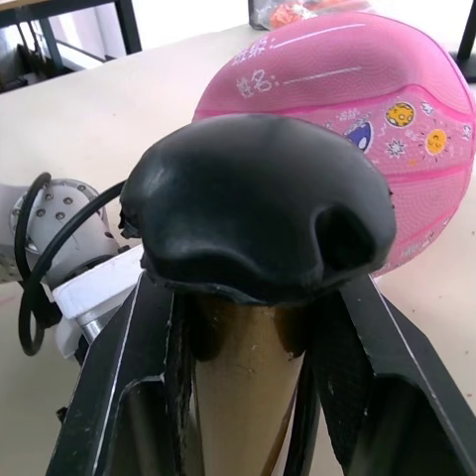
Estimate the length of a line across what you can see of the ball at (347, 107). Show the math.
Physical span ≈ 14.9 cm
Edge pixels: (262, 38), (460, 199)
Apparent span = √((460 - 262)² + (199 - 38)²) = 255 px
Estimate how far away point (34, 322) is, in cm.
25.0
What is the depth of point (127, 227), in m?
0.068
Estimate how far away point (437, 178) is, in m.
0.200
